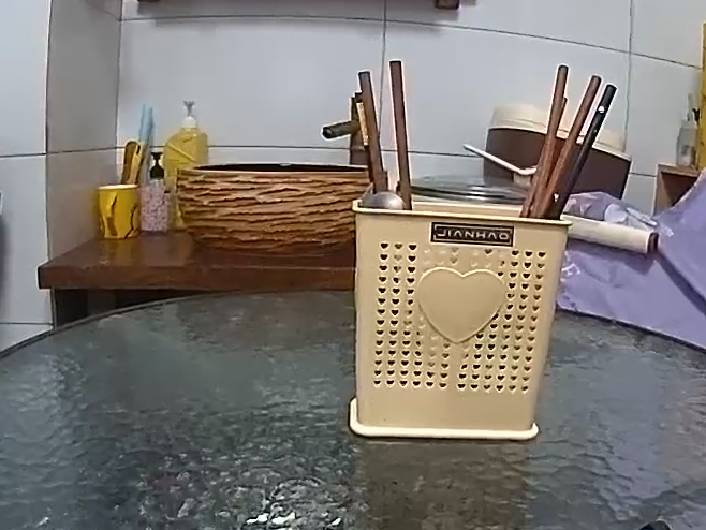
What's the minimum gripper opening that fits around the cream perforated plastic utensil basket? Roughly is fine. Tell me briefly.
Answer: 13 centimetres
